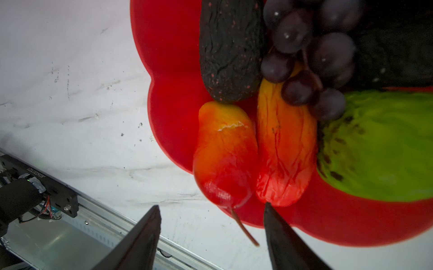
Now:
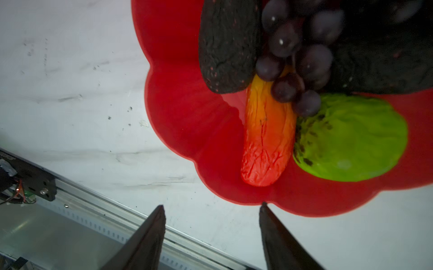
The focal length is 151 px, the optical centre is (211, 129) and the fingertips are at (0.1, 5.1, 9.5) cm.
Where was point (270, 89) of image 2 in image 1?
[280, 92]
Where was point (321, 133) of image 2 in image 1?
[351, 139]
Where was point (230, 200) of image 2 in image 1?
[245, 221]
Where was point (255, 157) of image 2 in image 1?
[270, 172]
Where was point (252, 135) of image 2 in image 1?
[264, 146]
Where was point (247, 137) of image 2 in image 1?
[259, 148]
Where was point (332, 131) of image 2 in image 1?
[365, 136]
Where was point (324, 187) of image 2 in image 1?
[362, 208]
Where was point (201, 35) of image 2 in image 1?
[200, 42]
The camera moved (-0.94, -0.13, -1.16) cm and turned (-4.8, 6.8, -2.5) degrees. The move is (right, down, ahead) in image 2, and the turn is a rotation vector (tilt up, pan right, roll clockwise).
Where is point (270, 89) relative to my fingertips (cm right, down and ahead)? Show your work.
Same point in image 1: (280, 92)
Lens distortion: small
Corrected for the turn = (280, 92) rotated by (4.8, -6.8, 2.5) degrees = (262, 83)
Parallax in x = 262 − 270 = -8 px, too small to triangulate
Depth ≈ 11.7 cm
Right of the camera ≈ 4.5 cm
Down from the camera ≈ -2.9 cm
Offset = (right, down, depth) − fingertips = (4.5, -2.9, 11.7) − (0.1, 5.1, 9.5) = (4.4, -8.0, 2.2) cm
Is that point where the fingertips would close? no
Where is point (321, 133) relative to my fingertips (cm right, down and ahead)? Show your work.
Same point in image 1: (351, 139)
Lens distortion: small
Corrected for the turn = (351, 139) rotated by (4.8, -6.8, 2.5) degrees = (320, 131)
Parallax in y = 131 − 133 = -2 px, too small to triangulate
Depth ≈ 10.4 cm
Right of the camera = (x − centre x) × depth ÷ focal length = (321 − 211) × 10.4 ÷ 151 = 7.6 cm
Down from the camera = (y − centre y) × depth ÷ focal length = (133 − 129) × 10.4 ÷ 151 = 0.3 cm
Offset = (right, down, depth) − fingertips = (7.6, 0.3, 10.4) − (0.1, 5.1, 9.5) = (7.5, -4.8, 0.9) cm
Is that point where the fingertips would close? no
